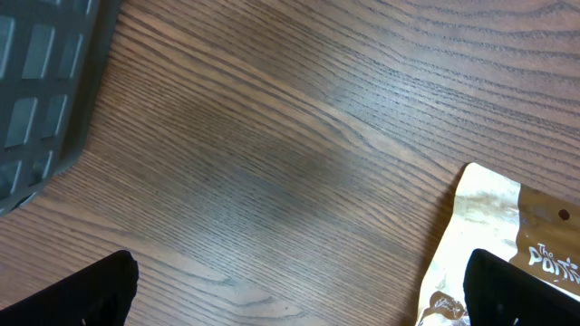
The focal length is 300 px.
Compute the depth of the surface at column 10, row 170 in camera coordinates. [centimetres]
14.9 centimetres

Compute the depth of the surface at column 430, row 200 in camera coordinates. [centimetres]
22.3 centimetres

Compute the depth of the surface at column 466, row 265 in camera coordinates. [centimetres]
7.5 centimetres

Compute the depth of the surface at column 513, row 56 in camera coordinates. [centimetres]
19.8 centimetres

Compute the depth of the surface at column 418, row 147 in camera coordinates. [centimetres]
21.4 centimetres

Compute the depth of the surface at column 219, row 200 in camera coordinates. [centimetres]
22.9 centimetres

